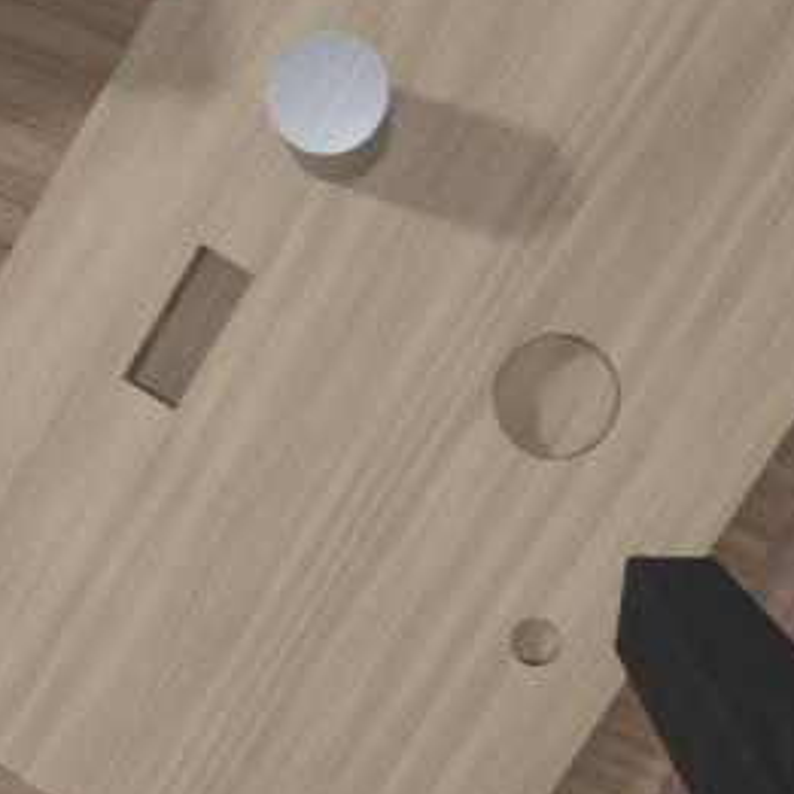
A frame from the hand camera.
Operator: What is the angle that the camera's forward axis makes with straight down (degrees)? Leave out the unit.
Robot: 1
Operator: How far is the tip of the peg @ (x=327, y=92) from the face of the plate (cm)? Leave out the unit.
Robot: 2
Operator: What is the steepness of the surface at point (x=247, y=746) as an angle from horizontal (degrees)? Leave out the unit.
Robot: 0
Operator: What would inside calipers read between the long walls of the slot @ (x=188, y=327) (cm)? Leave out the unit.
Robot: 1
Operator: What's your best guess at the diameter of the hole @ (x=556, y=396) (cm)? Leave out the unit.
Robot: 2
